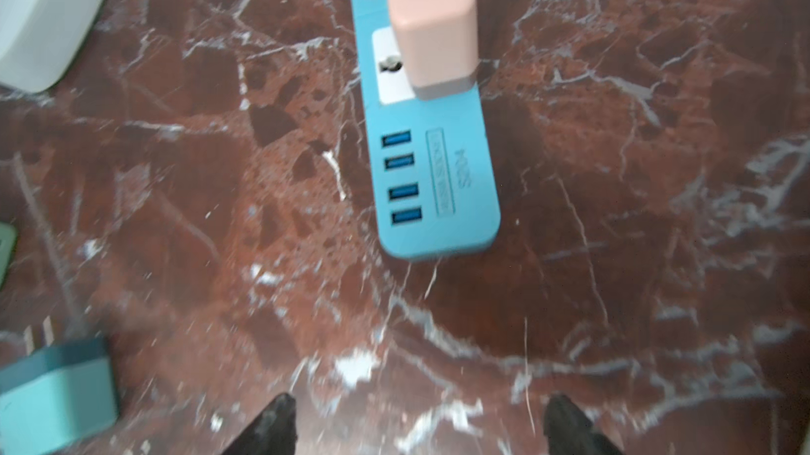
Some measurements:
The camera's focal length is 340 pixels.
The sideways and vertical offset from the gripper's axis to the blue power strip is 0.3 inches to the right and 1.9 inches up.
